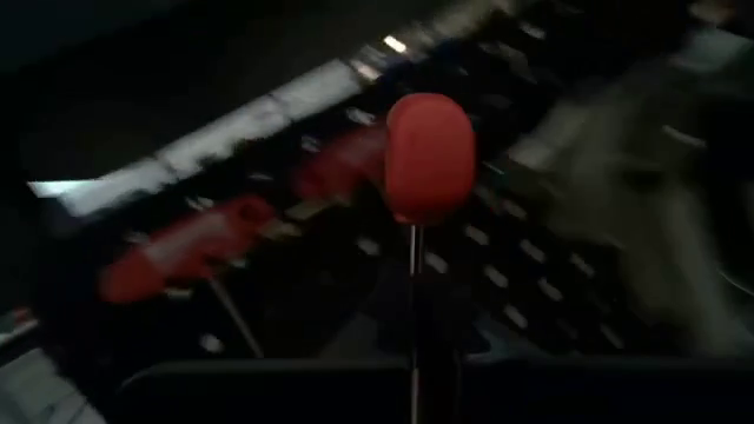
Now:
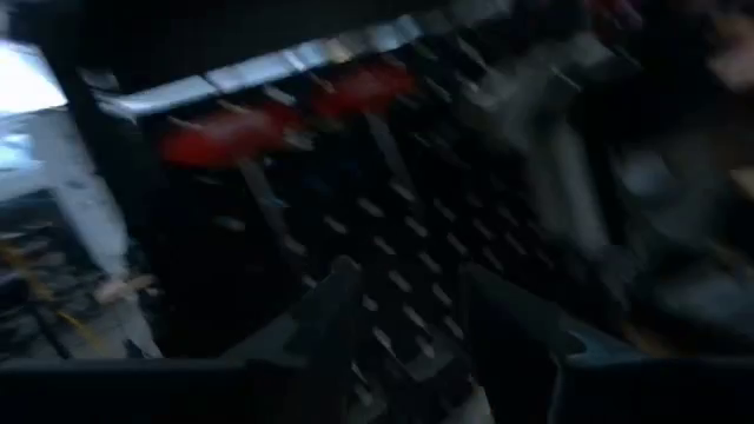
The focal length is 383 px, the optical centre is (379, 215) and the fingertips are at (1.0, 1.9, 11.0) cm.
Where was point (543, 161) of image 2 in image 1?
[647, 237]
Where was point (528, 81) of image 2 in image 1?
[604, 129]
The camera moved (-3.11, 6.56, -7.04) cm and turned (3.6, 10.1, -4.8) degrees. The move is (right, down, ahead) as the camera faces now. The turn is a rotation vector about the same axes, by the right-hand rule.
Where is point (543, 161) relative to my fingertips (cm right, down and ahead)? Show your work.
Match in image 1: (647, 237)
Lens distortion: small
Without the rotation = (647, 237) rotated by (-3.6, -10.1, 4.8) degrees = (555, 276)
Shift in y = 276 − 161 = 115 px
Pixels from centre = 276 − 215 = 61 px
Depth = (focal length × move down − pixels from centre × move ahead) ÷ shift = (383 × 6.56 − 61 × (-7.04)) ÷ 115 = (2512.48 − (-429.44)) ÷ 115 = 2941.92 ÷ 115 = 25.6 cm
Right of the camera = (x − centre x) × depth ÷ focal length = (543 − 379) × 25.6 ÷ 383 = 11.0 cm
Down from the camera = (y − centre y) × depth ÷ focal length = (161 − 215) × 25.6 ÷ 383 = -3.6 cm
Offset = (right, down, depth) − fingertips = (11.0, -3.6, 25.6) − (1.0, 1.9, 11.0) = (10.0, -5.5, 14.6) cm
Is that point where the fingertips would close? no
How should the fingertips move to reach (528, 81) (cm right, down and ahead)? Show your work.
Match in image 1: (604, 129)
Lens distortion: small
Without the rotation = (604, 129) rotated by (-3.6, -10.1, 4.8) degrees = (524, 175)
Shift in y = 175 − 81 = 94 px
Pixels from centre = 175 − 215 = -40 px
Depth = (focal length × move down − pixels from centre × move ahead) ÷ shift = (383 × 6.56 − (-40) × (-7.04)) ÷ 94 = (2512.48 − 281.6) ÷ 94 = 2230.88 ÷ 94 = 23.7 cm
Right of the camera = (x − centre x) × depth ÷ focal length = (528 − 379) × 23.7 ÷ 383 = 9.2 cm
Down from the camera = (y − centre y) × depth ÷ focal length = (81 − 215) × 23.7 ÷ 383 = -8.3 cm
Offset = (right, down, depth) − fingertips = (9.2, -8.3, 23.7) − (1.0, 1.9, 11.0) = (8.2, -10.2, 12.7) cm
Is that point where the fingertips would close? no
